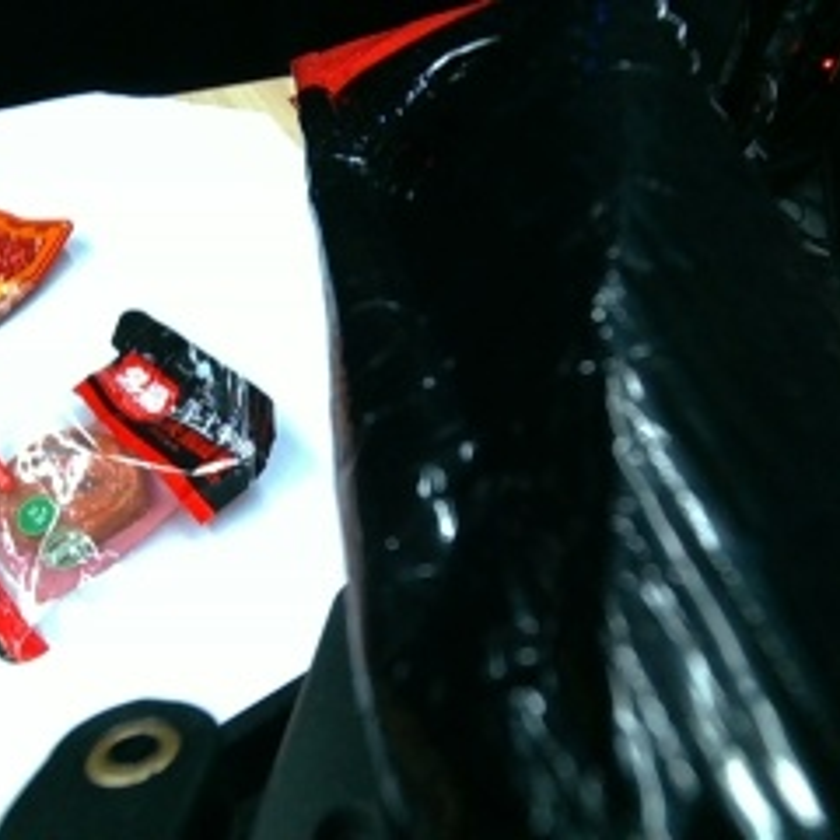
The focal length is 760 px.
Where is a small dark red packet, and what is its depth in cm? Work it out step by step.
Position in the image: (169, 400)
Endpoints: (135, 452), (222, 365)
Size in the image = √((222 − 135)² + (452 − 365)²) = 123 px
Real size ≈ 5.7 cm
Depth = focal length × real size / size in the image = 760 × 5.7 / 123 = 35.2 cm
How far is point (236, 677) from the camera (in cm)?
31.5
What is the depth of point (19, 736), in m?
0.288
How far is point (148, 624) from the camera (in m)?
0.323
